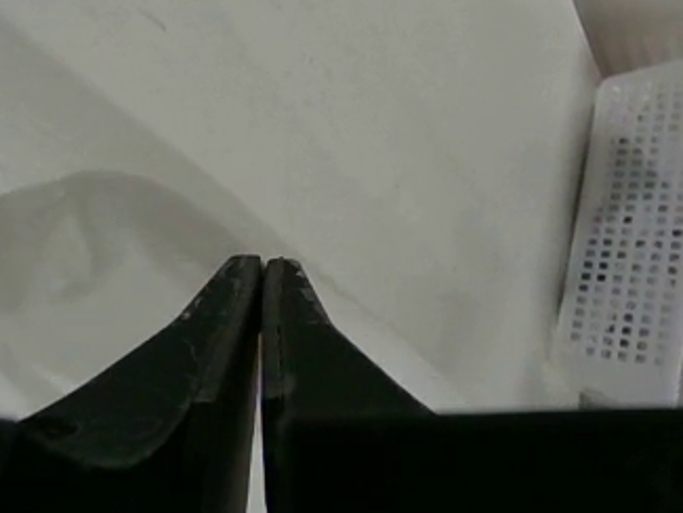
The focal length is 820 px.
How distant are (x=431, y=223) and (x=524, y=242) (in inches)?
7.02

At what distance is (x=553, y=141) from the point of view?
664mm

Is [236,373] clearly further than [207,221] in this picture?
No

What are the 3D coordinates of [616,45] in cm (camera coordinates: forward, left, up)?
(75.9, -25.4, 19.5)

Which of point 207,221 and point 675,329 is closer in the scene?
point 207,221

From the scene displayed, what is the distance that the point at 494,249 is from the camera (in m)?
0.56

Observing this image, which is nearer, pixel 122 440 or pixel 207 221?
pixel 122 440

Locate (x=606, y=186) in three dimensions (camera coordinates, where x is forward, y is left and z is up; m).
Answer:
(0.726, -0.229, 0.062)

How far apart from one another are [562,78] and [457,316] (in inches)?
10.10

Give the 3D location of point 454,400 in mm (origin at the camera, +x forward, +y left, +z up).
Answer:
(529, -70, -89)

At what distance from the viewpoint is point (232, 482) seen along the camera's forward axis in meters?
0.10

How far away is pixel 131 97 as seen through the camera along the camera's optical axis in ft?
0.81

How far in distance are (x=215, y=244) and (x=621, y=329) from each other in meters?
0.47

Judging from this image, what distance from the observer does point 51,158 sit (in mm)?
223

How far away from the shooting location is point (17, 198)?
0.21m

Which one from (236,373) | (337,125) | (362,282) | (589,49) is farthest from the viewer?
(589,49)

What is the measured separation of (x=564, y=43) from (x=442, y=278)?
11.01 inches

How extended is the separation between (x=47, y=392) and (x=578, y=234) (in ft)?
1.89

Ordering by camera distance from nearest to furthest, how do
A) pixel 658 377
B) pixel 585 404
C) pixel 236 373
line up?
pixel 236 373 → pixel 658 377 → pixel 585 404

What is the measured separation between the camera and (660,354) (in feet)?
2.13

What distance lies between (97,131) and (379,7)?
0.612ft

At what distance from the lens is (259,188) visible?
313mm

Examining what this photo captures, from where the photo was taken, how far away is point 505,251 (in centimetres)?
58.4
